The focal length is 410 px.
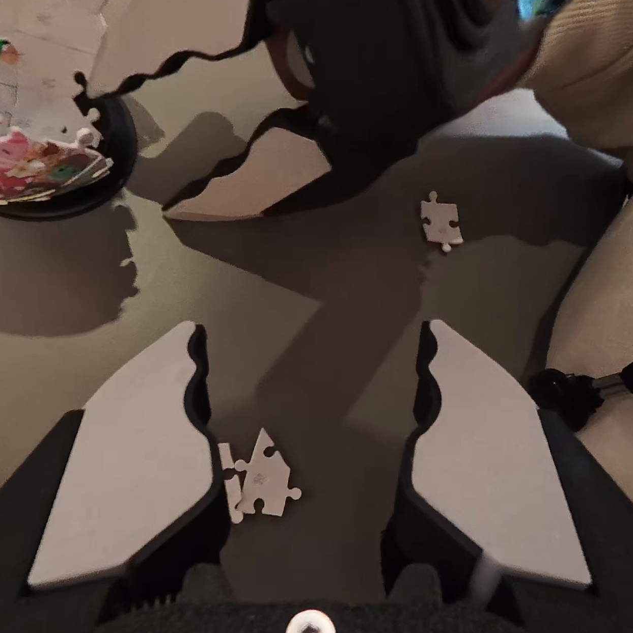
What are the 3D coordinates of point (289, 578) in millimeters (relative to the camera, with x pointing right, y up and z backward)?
(-13, -129, -188)

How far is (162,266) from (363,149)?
0.113 meters

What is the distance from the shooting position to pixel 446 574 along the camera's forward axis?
64 millimetres

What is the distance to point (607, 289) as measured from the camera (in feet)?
0.799

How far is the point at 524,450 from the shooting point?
0.251 ft

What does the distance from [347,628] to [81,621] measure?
35 mm

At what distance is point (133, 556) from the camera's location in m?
0.058

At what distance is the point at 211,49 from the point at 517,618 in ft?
0.603

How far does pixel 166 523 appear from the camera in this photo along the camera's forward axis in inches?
2.48

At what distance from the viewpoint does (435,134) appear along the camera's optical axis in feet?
0.948

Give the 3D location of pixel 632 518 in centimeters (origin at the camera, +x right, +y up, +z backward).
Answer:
(5.2, -3.3, -6.4)

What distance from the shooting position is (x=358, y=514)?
207mm

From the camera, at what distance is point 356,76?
0.312 ft

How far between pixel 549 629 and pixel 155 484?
2.47 inches

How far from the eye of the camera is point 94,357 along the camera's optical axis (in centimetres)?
18.9

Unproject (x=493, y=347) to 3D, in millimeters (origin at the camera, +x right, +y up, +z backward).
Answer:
(114, -22, -262)
